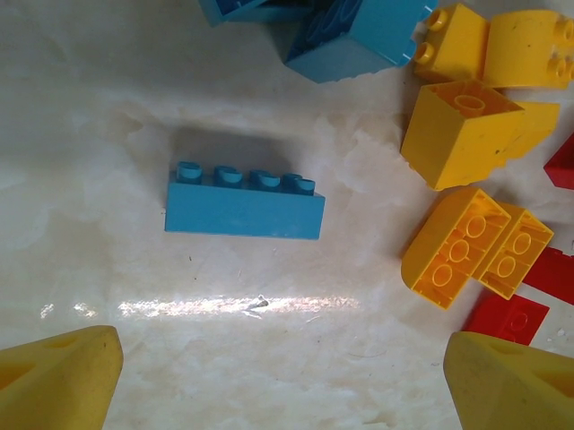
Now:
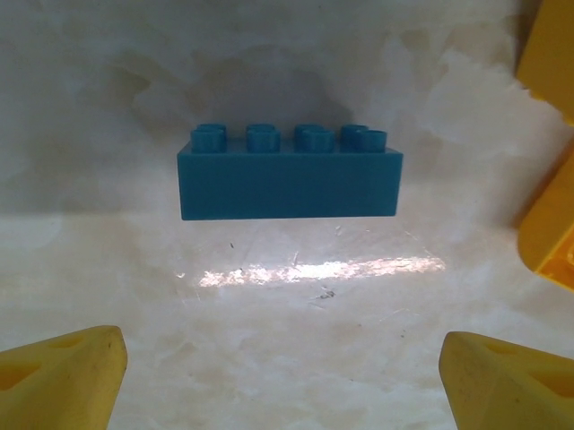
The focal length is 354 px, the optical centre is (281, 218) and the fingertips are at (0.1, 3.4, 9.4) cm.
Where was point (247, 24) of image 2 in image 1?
[222, 94]
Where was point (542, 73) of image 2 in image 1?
[414, 153]
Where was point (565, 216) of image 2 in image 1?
[429, 250]
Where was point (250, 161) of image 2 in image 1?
[220, 192]
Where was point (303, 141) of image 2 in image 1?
[257, 181]
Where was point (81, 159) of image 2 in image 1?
[73, 178]
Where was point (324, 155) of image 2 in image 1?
[271, 192]
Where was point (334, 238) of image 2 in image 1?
[271, 258]
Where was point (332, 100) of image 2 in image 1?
[277, 155]
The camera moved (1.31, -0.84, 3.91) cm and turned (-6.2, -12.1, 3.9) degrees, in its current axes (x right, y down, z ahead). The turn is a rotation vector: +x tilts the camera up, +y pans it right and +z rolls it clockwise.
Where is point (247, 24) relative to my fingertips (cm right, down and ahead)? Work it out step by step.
Same point in image 1: (222, 94)
Lens distortion: small
Without the rotation = (222, 94) rotated by (6.2, 12.1, -3.9) degrees = (287, 53)
Disparity in x = 287 - 247 = 40 px
Pixels from centre = 287 - 281 = 6 px
Depth = (focal length · move right - pixels from centre · move ahead) / disparity = (354 · 1.31 - 6 · 3.91) / 40 = (463.74 - 23.46) / 40 = 440.28 / 40 = 11.0 cm
Right of the camera = (x - centre x) · depth / focal length = (247 - 281) · 11.0 / 354 = -1.1 cm
Down from the camera = (y - centre y) · depth / focal length = (24 - 218) · 11.0 / 354 = -6.0 cm
From the fingertips = (right, down, depth) - fingertips = (-1.1, -6.0, 11.0) - (0.1, 3.4, 9.4) = (-1.2, -9.4, 1.6) cm
Between the fingers? no
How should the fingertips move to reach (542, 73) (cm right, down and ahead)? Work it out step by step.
Same point in image 1: (414, 153)
Lens distortion: small
Without the rotation = (414, 153) rotated by (6.2, 12.1, -3.9) degrees = (507, 89)
Disparity in x = 507 - 542 = -35 px
Pixels from centre = 507 - 281 = 226 px
Depth = (focal length · move right - pixels from centre · move ahead) / disparity = (354 · 1.31 - 226 · 3.91) / (-35) = (463.74 - 883.66) / (-35) = -419.92 / (-35) = 12.0 cm
Right of the camera ≈ 9.0 cm
Down from the camera ≈ -5.0 cm
From the fingertips = (right, down, depth) - fingertips = (9.0, -5.0, 12.0) - (0.1, 3.4, 9.4) = (8.9, -8.4, 2.6) cm
Between the fingers? no
